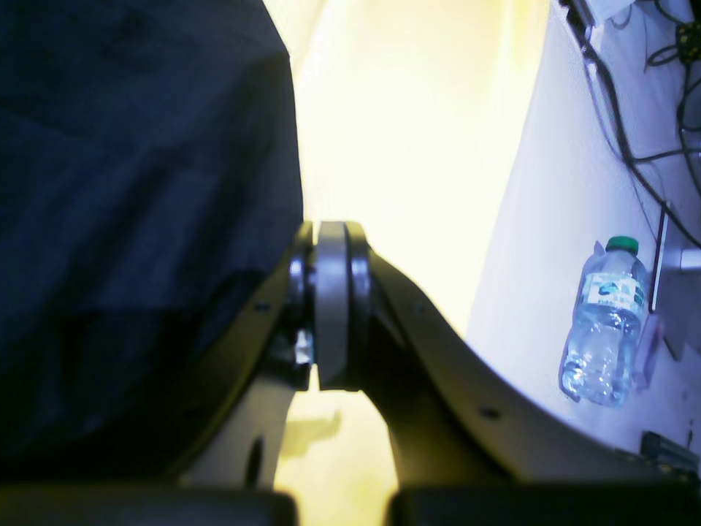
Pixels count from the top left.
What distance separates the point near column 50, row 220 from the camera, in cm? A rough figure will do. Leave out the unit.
15
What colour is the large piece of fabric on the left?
Dark navy blue
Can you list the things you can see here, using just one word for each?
Fabric, gripper, bottle, cables
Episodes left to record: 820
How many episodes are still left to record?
820 episodes
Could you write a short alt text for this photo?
A dark gripper reaches over a pale surface, with dark fabric on the left and a clear plastic bottle and cables on the right.
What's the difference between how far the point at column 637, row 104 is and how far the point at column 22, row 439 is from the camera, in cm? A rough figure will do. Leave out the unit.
51
